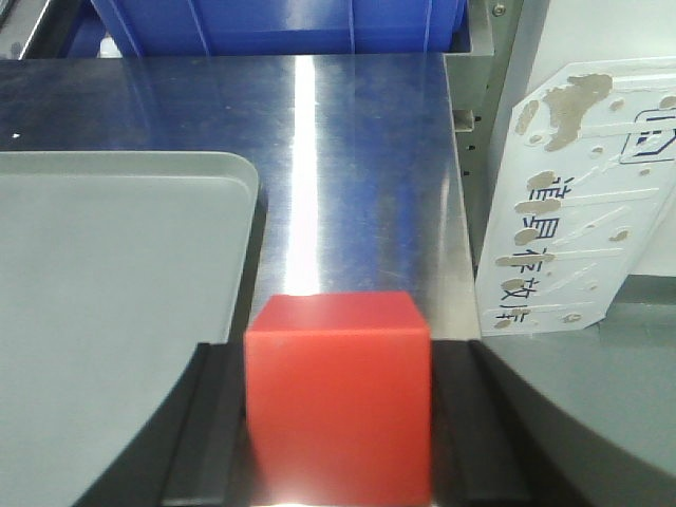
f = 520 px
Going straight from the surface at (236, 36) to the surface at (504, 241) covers 0.61 metres.
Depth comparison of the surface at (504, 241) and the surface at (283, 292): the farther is the surface at (504, 241).
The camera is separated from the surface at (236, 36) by 0.48 metres.
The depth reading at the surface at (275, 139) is 0.41 metres.
